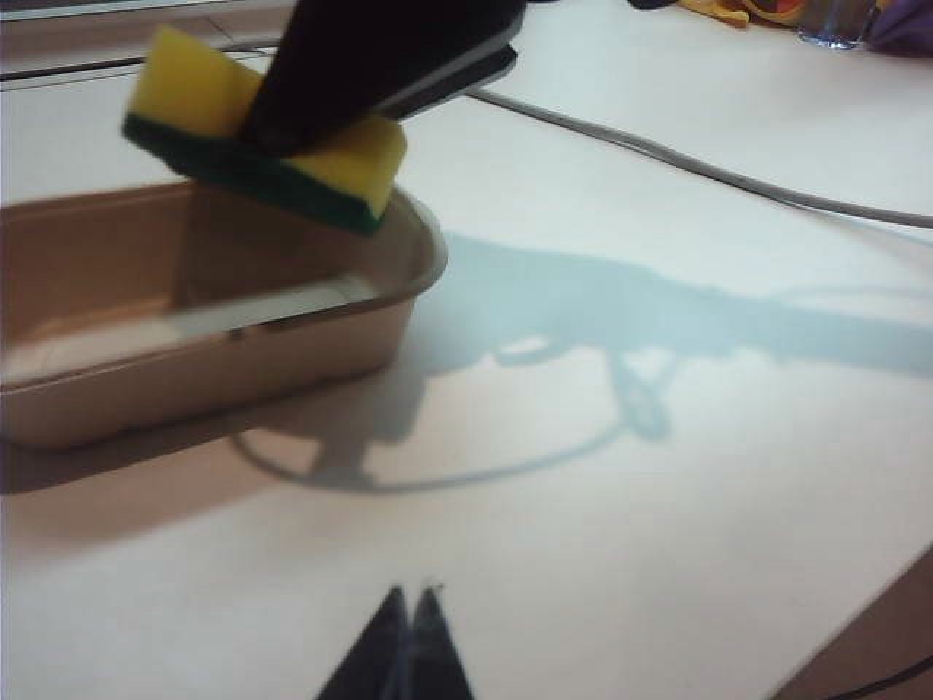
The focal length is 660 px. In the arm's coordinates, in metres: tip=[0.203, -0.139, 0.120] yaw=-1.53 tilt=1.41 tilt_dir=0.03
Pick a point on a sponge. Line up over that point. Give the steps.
Sponge: at (197, 95)
Spot straight below the gripper: below the picture
Error right in the picture ≈ -0.066 m
Error up in the picture ≈ 0.122 m
Picture right, in the arm's axes = (cos(yaw), sin(yaw)) = (cos(-1.53), sin(-1.53)) = (0.041, -0.999)
Picture up, in the arm's axes = (-sin(yaw), cos(yaw)) = (0.999, 0.041)
Move = error right · picture right + error up · picture up = -0.066 · (0.041, -0.999) + 0.122 · (0.999, 0.041) = (0.119, 0.071) m
New position = tip + move = (0.203, -0.139) + (0.119, 0.071) = (0.322, -0.068) m
Distance to move = √(0.119² + 0.071²) = 0.139 m
Lined up before moving (within 0.02 m)? 0.139 ≥ 0.02, so no
